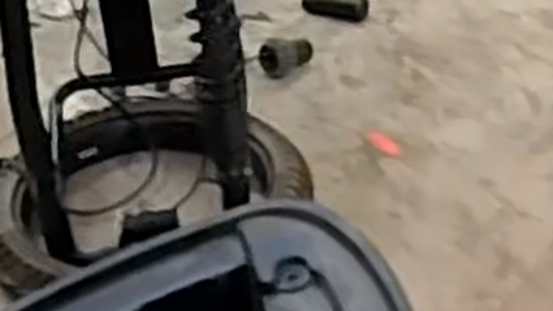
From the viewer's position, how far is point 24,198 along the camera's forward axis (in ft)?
4.247

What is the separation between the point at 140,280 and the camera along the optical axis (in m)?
0.785

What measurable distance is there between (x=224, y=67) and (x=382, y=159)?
13.40 inches

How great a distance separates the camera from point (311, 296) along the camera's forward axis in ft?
2.383

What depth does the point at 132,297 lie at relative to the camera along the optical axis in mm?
769

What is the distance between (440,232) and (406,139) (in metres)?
0.190

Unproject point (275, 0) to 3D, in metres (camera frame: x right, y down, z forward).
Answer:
(-0.001, -0.235, 1.755)

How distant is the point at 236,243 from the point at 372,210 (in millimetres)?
561

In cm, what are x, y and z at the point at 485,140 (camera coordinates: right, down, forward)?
(25.8, -1.8, 143.6)

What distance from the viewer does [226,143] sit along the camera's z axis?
1.178 m

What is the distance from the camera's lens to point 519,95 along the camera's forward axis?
1.516m

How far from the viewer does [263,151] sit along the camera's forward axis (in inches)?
53.19

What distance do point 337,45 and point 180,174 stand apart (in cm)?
34.3

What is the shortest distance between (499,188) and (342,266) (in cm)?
66.7

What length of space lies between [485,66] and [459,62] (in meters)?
0.036

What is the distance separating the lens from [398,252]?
4.153ft

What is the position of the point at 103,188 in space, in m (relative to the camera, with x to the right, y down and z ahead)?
(-0.212, 0.041, 1.427)

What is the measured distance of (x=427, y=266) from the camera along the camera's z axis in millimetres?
1253
